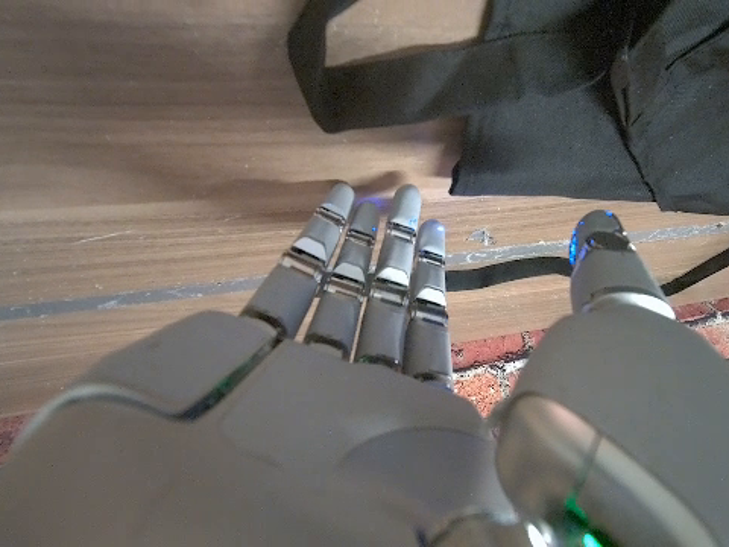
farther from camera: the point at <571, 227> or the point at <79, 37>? the point at <571, 227>
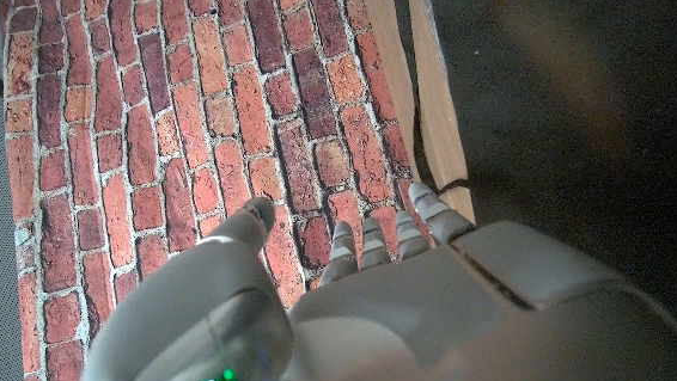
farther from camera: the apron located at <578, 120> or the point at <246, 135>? the point at <246, 135>
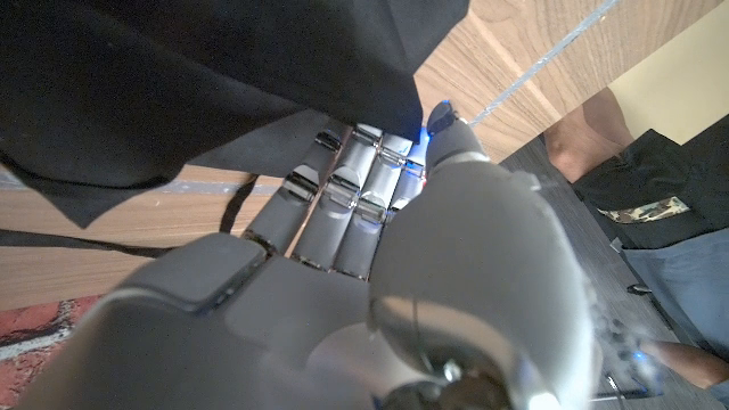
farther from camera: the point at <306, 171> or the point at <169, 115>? the point at <169, 115>
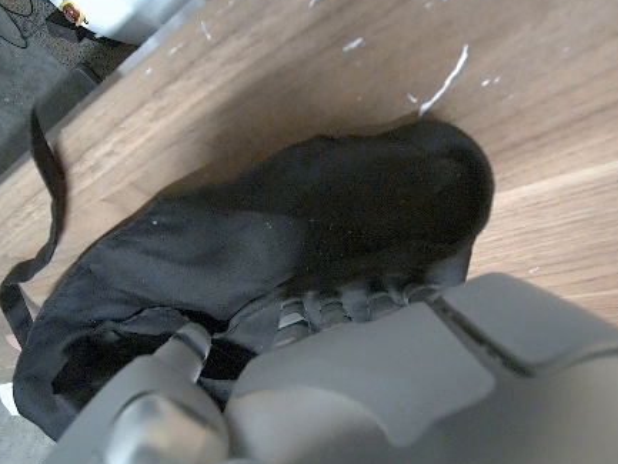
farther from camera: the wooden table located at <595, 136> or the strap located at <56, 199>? the strap
